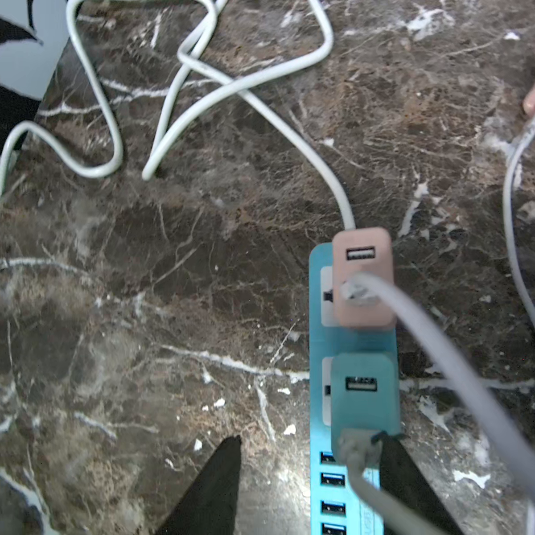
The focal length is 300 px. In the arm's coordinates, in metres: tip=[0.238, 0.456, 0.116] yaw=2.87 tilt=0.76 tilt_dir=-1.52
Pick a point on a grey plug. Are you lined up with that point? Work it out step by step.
Grey plug: pixel (356, 445)
Where the gripper would land if lowered straight down: (328, 428)
Gap right in the picture ≈ 0.012 m
Gap up in the picture ≈ -0.004 m
Picture right, in the arm's axes = (cos(yaw), sin(yaw)) = (cos(2.87), sin(2.87)) = (-0.963, 0.268)
Picture up, in the arm's axes = (-sin(yaw), cos(yaw)) = (-0.268, -0.963)
Move = gap right * picture right + gap up * picture up = 0.012 * (-0.963, 0.268) + (-0.004) * (-0.268, -0.963) = (-0.010, 0.007) m
New position = tip + move = (0.238, 0.456) + (-0.010, 0.007) = (0.228, 0.463) m
Distance to move = sqrt((-0.010)^2 + 0.007^2) = 0.012 m
Lined up (within 0.02 m)? 0.012 < 0.02, so yes
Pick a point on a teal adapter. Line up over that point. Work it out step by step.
Teal adapter: pixel (364, 393)
Where the gripper would land if lowered straight down: (328, 428)
Gap right in the picture ≈ 0.015 m
Gap up in the picture ≈ 0.013 m
Picture right, in the arm's axes = (cos(yaw), sin(yaw)) = (cos(2.87), sin(2.87)) = (-0.963, 0.268)
Picture up, in the arm's axes = (-sin(yaw), cos(yaw)) = (-0.268, -0.963)
Move = gap right * picture right + gap up * picture up = 0.015 * (-0.963, 0.268) + 0.013 * (-0.268, -0.963) = (-0.018, -0.008) m
New position = tip + move = (0.238, 0.456) + (-0.018, -0.008) = (0.220, 0.448) m
Distance to move = sqrt((-0.018)^2 + (-0.008)^2) = 0.01970 m
Lined up before moving (within 0.02 m)? 0.01970 < 0.02, so yes
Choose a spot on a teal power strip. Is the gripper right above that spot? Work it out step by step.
Teal power strip: pixel (331, 500)
Where the gripper would land if lowered straight down: (328, 428)
Gap right in the picture ≈ -0.010 m
Gap up in the picture ≈ -0.041 m
Picture right, in the arm's axes = (cos(yaw), sin(yaw)) = (cos(2.87), sin(2.87)) = (-0.963, 0.268)
Picture up, in the arm's axes = (-sin(yaw), cos(yaw)) = (-0.268, -0.963)
Move = gap right * picture right + gap up * picture up = -0.010 * (-0.963, 0.268) + (-0.041) * (-0.268, -0.963) = (0.021, 0.037) m
New position = tip + move = (0.238, 0.456) + (0.021, 0.037) = (0.259, 0.493) m
Distance to move = sqrt(0.021^2 + 0.037^2) = 0.043 m
Lined up (within 0.02 m)? 0.043 >= 0.02, so no
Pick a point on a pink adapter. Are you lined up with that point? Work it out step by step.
Pink adapter: pixel (363, 314)
Where the gripper would land if lowered straight down: (328, 428)
Gap right in the picture ≈ 0.015 m
Gap up in the picture ≈ 0.042 m
Picture right, in the arm's axes = (cos(yaw), sin(yaw)) = (cos(2.87), sin(2.87)) = (-0.963, 0.268)
Picture up, in the arm's axes = (-sin(yaw), cos(yaw)) = (-0.268, -0.963)
Move = gap right * picture right + gap up * picture up = 0.015 * (-0.963, 0.268) + 0.042 * (-0.268, -0.963) = (-0.026, -0.036) m
New position = tip + move = (0.238, 0.456) + (-0.026, -0.036) = (0.212, 0.420) m
Distance to move = sqrt((-0.026)^2 + (-0.036)^2) = 0.044 m
Lined up (within 0.02 m)? 0.044 >= 0.02, so no
